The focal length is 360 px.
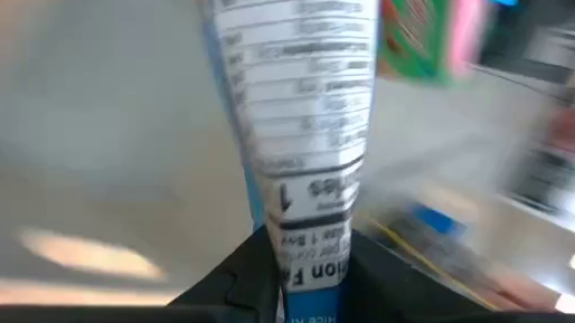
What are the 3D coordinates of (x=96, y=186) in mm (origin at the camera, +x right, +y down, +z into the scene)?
(-108, 14, 201)

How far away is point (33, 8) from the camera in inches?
5.92

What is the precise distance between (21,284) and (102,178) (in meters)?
0.072

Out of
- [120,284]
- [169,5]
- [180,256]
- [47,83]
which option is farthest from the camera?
[180,256]

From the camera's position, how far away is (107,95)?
0.187 metres

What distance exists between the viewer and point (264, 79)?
6.9 centimetres

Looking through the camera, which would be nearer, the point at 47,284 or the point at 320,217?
the point at 320,217

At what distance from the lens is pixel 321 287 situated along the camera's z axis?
80 millimetres

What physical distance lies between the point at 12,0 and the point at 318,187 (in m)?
0.154

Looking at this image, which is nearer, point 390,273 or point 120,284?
point 390,273

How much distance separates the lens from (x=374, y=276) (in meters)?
0.070

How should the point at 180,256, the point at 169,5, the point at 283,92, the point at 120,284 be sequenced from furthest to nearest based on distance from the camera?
the point at 180,256, the point at 120,284, the point at 169,5, the point at 283,92

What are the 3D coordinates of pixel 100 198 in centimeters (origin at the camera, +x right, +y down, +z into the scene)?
(-10.9, 2.1, 20.6)

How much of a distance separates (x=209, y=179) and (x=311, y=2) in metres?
0.212

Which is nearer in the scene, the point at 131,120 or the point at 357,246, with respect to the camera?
the point at 357,246

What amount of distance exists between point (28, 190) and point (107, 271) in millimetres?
80

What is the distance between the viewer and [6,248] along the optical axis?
18.0cm

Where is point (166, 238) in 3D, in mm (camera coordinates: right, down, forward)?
(-87, 55, 256)

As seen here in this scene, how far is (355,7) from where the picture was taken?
0.230 feet

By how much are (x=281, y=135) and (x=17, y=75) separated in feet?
0.483

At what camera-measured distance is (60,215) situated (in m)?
0.193

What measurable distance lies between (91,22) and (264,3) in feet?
0.456

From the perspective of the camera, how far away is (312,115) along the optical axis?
71mm
